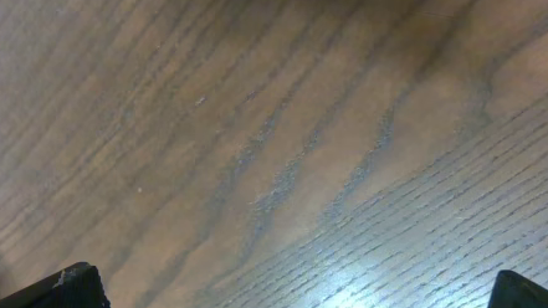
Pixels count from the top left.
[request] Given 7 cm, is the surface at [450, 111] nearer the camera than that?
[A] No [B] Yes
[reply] [A]
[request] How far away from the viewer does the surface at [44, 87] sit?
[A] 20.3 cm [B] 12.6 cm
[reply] [A]
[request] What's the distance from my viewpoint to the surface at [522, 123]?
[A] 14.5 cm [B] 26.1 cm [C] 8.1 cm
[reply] [A]
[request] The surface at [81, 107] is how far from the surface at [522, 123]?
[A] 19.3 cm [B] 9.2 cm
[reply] [A]
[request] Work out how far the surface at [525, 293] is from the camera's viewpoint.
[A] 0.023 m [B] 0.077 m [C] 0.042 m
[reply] [B]
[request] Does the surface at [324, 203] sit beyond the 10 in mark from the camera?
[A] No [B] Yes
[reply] [A]
